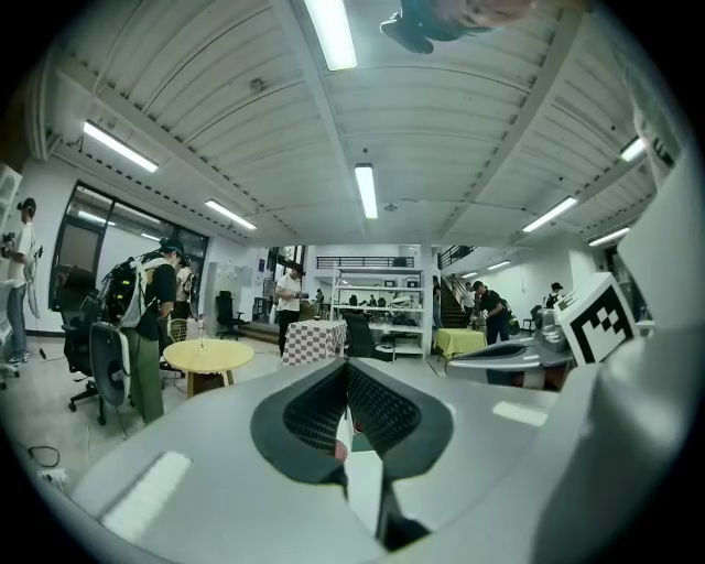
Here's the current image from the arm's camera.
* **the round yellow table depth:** 0.82 m
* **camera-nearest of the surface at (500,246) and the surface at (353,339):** the surface at (353,339)
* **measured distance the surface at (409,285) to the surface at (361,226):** 1.62 m
